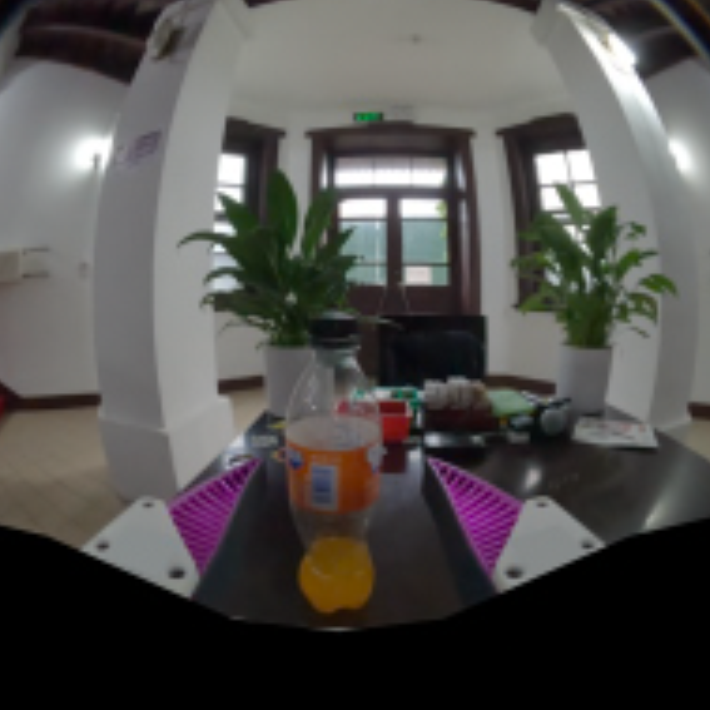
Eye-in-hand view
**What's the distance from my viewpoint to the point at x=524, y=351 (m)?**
3.34 meters.

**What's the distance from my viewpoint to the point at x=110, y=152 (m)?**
0.98 meters.

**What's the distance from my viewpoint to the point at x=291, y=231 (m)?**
0.67 meters.

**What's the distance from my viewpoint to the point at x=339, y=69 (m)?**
2.34 meters.

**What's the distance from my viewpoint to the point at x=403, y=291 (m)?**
3.78 meters.

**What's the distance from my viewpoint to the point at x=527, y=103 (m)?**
2.46 meters.

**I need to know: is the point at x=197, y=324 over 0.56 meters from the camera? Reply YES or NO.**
YES.

